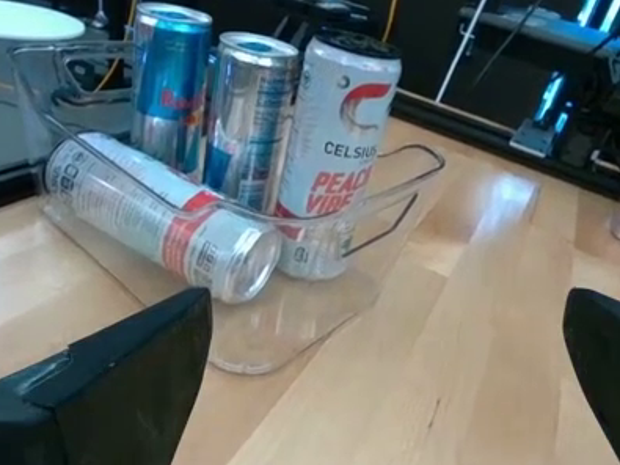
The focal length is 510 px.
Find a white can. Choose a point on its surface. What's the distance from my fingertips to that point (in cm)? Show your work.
Where the fingertips would meet: at (376, 313), depth ≈ 11.0 cm
White can: at (350, 73), depth ≈ 27.3 cm
Forward = object depth − fingertip depth = 27.3 − 11.0 = 16.3 cm
Right of the fingertips ≈ 0.1 cm
Down from the fingertips ≈ -10.1 cm
Distance = √(forward² + right² + down²) = √(16.3² + 0.1² + (-10.1)²) = 19.2 cm
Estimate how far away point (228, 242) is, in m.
0.288
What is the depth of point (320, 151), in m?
0.298
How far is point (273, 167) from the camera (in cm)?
36.5
